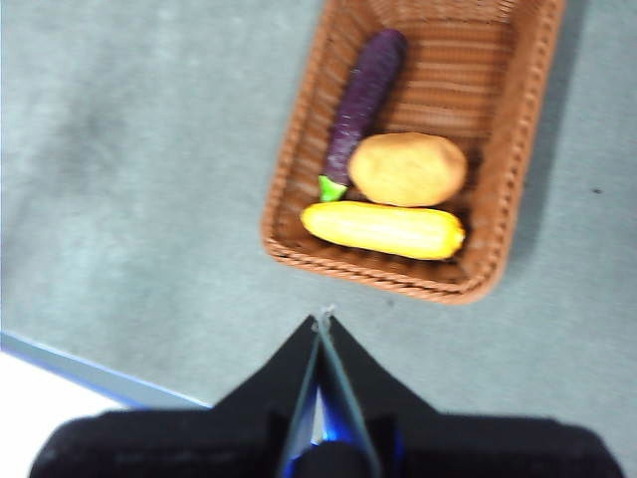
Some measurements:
If pixel rows were numbered from the bottom of the photo upward, which of the potato or the eggplant would sit on a higher-numbered row?
the eggplant
Would someone who claims the basket at (508,190) lies left of the image centre be mistaken?
yes
